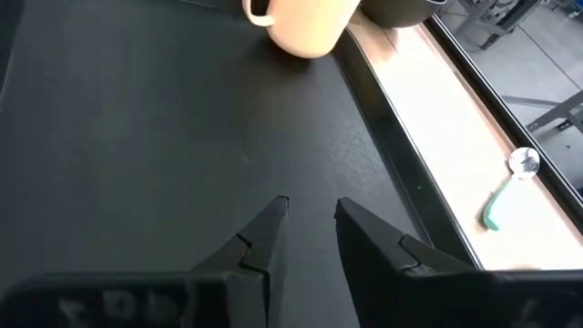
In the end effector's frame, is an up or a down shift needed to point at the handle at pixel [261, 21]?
For pointing at the handle at pixel [261, 21], the required vertical shift in the gripper frame is up.
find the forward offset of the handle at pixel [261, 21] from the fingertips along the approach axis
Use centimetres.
Depth-wise, along the approach, the handle at pixel [261, 21] lies in front of the fingers by 22 cm.
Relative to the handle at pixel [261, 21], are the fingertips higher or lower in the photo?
The fingertips are lower in the photo.
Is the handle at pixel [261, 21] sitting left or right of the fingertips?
To center on the handle at pixel [261, 21], the arm must translate left.
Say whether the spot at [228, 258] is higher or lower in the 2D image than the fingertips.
In the 2D image, the spot at [228, 258] appears lower than the fingertips.
